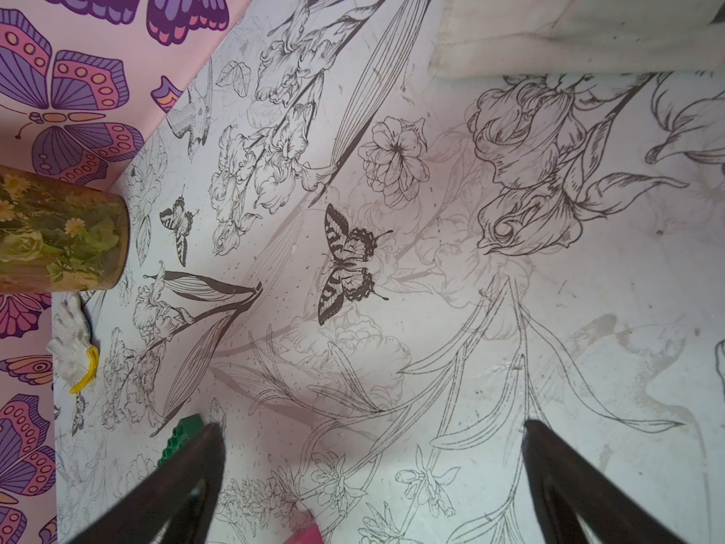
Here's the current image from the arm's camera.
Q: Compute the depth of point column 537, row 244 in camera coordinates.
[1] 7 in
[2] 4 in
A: [1]
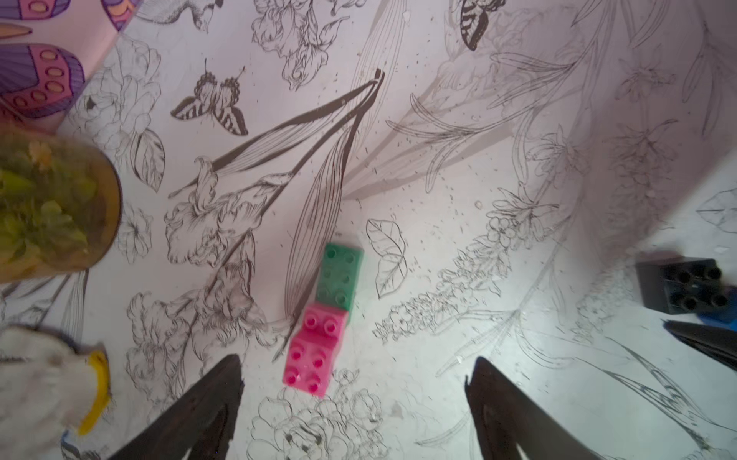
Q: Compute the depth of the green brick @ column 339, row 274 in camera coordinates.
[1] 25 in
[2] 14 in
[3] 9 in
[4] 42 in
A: [3]
